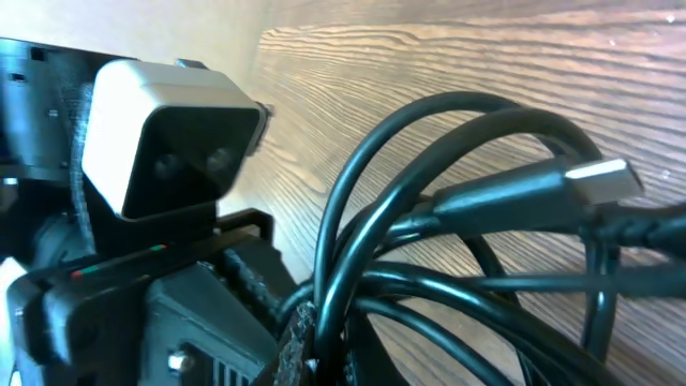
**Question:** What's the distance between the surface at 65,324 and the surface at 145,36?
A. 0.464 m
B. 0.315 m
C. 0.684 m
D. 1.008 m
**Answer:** C.

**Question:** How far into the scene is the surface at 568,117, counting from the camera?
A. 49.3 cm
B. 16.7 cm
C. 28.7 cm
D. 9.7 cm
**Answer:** B.

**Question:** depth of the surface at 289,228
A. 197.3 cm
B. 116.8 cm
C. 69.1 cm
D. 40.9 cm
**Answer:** D.

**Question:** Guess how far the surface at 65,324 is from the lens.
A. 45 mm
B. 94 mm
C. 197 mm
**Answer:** B.

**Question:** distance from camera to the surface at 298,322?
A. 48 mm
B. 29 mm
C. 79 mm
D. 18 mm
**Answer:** C.

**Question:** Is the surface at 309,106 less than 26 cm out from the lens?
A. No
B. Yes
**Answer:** A.

